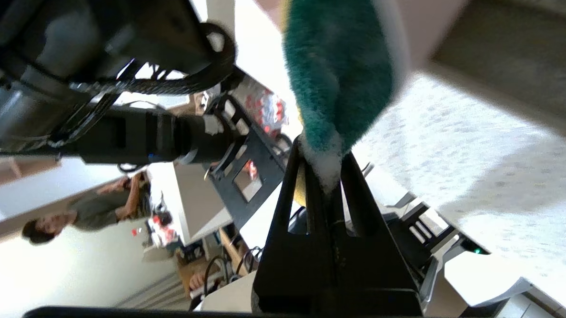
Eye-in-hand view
Estimate how far from the lens the point at (43, 259) is.
(A) 80cm (B) 158cm (C) 315cm (D) 40cm
Answer: C
which is deeper the point at (219, 221) or the point at (479, 173)
(A) the point at (219, 221) (B) the point at (479, 173)
Answer: A
Is the separation between the point at (449, 254) and the camera under 42cm?
(A) No (B) Yes
Answer: A
Could you estimate how far the point at (101, 251) is from the camera?
(A) 348cm (B) 561cm
Answer: A
